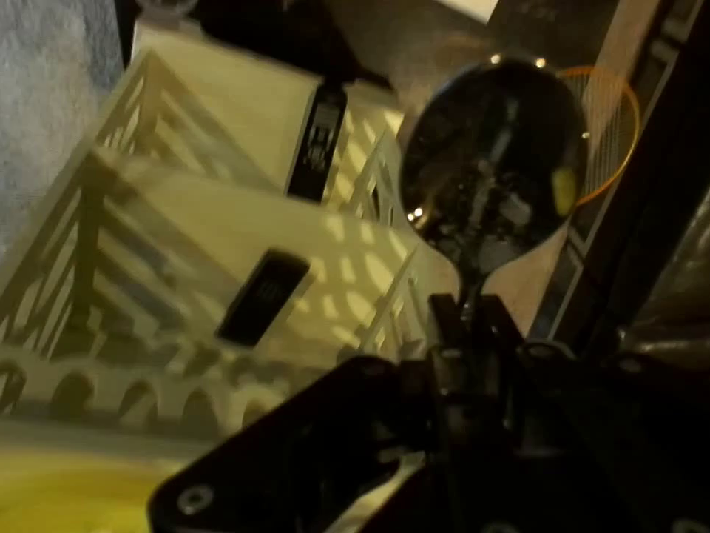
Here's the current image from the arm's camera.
Distance of the spoon at 495,156 from camera < 0.092 metres? True or false?
false

From where the camera is, is the spot at pixel 659,149 the more distant one compared to the spot at pixel 474,191? True or false?
true

i need the depth for the spot at pixel 78,75
A rough figure will do.
Roughly 1.28 metres from the viewpoint.

what is distance between the spot at pixel 253,212 and the spoon at 495,156
A rough figure will do.
Close to 0.50 metres.

What's the camera depth reading for the spot at pixel 253,212? A rough figure will do.
It's roughly 0.60 metres from the lens.

For the spot at pixel 512,186 and the spot at pixel 658,140, whose distance to the camera is larger?
The more distant is the spot at pixel 658,140.

